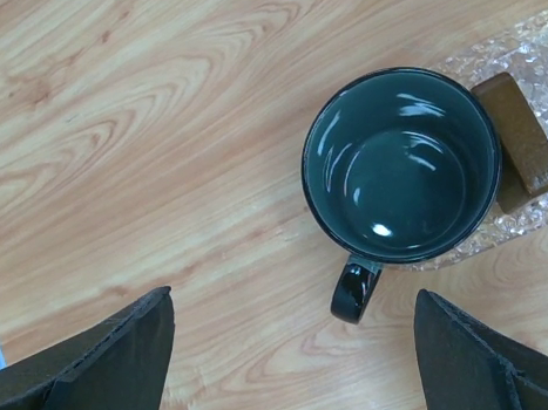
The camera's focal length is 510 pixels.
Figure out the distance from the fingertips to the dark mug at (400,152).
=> Roughly 18.9 centimeters.
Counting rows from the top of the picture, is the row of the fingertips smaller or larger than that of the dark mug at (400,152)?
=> Larger.
